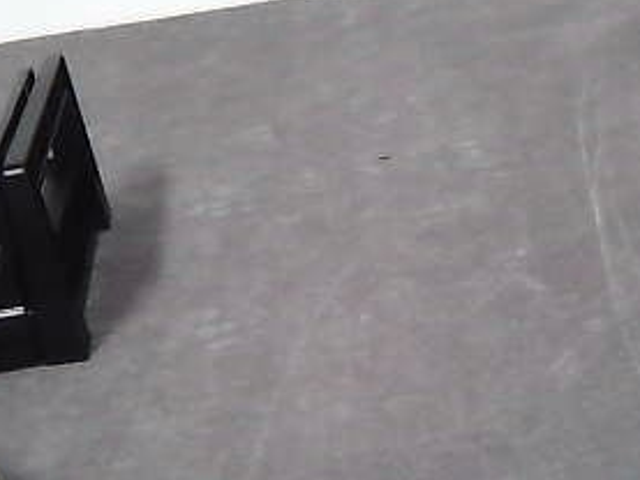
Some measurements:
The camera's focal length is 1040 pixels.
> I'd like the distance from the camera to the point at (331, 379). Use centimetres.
Depth: 34.9 cm.
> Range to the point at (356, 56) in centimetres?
62.8 cm, roughly.
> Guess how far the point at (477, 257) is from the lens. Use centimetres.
40.5 cm or so.
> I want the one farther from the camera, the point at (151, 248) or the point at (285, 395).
The point at (151, 248), it's more distant.
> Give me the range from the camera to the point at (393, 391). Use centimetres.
Estimated at 33.8 cm.
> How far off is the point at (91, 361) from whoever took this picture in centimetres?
Roughly 38.0 cm.
